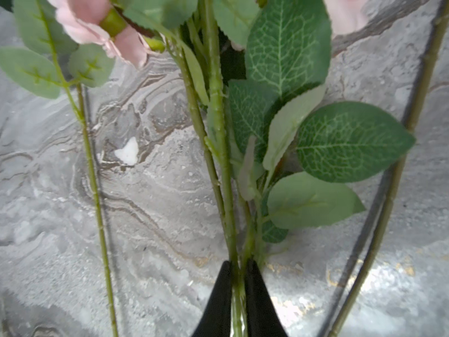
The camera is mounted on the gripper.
Toward the pale pink bloom at pixel (80, 15): must the green stem at pixel (443, 18) shift left or right in the frame?
=> left
what vertical direction in the picture gets the gripper away from the pale pink bloom at pixel (80, 15), down or up?
=> down
